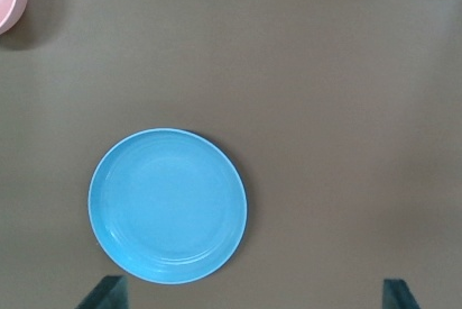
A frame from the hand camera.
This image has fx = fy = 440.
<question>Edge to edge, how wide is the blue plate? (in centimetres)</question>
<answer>19.9 centimeters.</answer>
